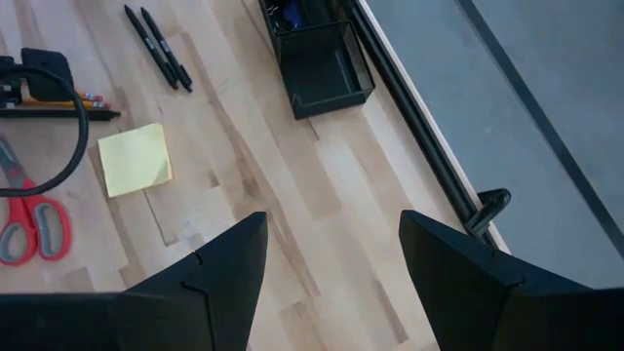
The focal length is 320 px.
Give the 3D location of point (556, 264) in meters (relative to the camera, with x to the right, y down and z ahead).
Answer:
(1.021, 0.375, 1.319)

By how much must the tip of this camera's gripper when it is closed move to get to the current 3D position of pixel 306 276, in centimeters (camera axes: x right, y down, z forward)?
(-1.7, 10.6, 28.3)

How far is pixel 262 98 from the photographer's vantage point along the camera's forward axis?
435mm

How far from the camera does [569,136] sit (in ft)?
4.787

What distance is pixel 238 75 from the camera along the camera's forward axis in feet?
1.437

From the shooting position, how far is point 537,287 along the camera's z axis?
0.058 m

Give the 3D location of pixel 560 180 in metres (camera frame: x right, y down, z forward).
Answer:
(1.103, 0.025, 1.403)

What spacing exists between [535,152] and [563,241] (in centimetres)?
39.6

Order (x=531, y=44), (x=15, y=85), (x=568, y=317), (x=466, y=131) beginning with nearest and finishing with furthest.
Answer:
(x=568, y=317) → (x=15, y=85) → (x=466, y=131) → (x=531, y=44)

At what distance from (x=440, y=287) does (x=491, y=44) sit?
5.862 ft

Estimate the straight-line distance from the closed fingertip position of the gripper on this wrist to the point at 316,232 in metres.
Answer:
0.301

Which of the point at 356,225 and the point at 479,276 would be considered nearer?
the point at 479,276

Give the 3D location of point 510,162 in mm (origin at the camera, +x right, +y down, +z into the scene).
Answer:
(874, -57, 1395)

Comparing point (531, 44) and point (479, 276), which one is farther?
point (531, 44)

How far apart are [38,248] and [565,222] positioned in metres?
1.735

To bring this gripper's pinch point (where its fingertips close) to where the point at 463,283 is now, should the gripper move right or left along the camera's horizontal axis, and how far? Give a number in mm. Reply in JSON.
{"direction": "right", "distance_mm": 24}

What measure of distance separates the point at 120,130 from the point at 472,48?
158.5 centimetres

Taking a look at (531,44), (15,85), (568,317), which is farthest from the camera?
(531,44)

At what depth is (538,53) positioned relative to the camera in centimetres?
154.1

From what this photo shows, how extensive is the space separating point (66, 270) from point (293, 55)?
0.386 meters

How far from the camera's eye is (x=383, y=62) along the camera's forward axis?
1.488 ft

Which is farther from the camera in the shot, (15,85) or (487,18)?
(487,18)

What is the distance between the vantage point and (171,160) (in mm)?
402

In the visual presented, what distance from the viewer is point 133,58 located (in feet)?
1.392

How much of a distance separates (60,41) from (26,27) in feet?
0.147

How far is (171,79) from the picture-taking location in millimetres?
419

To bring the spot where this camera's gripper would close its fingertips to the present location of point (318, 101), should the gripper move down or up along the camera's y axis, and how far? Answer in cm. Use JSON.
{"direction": "up", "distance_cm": 11.1}
